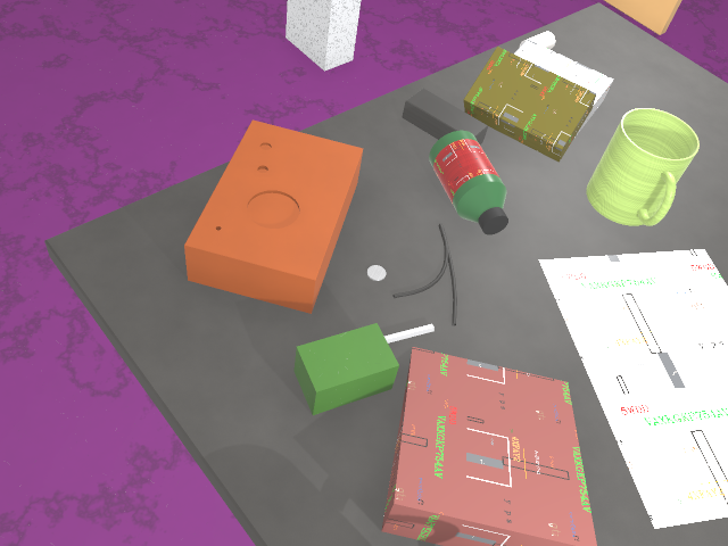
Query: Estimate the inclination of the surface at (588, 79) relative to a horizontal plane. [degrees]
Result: 0
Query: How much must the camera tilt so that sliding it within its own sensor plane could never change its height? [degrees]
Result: 39
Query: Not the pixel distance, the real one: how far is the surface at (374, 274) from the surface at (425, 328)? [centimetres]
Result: 8
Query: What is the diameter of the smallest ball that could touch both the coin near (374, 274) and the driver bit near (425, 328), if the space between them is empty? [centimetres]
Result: 7
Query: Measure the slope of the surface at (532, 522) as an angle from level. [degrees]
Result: 19
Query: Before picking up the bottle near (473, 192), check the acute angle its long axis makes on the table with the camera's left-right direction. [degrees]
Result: 72
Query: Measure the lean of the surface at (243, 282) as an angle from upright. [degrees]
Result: 0
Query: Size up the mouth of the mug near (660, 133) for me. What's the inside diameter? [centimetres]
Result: 8
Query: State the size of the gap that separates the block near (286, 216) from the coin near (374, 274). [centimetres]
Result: 4
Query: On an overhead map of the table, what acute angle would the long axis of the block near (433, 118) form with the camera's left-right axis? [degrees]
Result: 39
